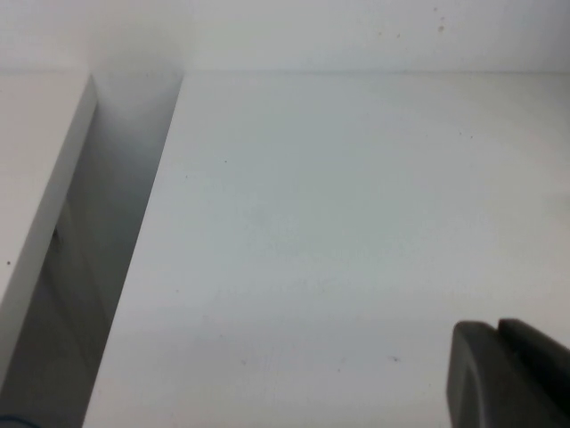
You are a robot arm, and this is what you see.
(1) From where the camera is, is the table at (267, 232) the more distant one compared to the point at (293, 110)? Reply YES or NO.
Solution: NO.
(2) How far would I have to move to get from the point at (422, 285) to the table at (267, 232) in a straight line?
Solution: Approximately 11.6 cm.
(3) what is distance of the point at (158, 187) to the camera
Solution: Approximately 43.7 cm.
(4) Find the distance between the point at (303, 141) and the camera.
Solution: Approximately 49.8 cm.
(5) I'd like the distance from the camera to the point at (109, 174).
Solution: Approximately 70.3 cm.
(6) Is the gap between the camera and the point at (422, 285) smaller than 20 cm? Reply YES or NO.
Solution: NO.
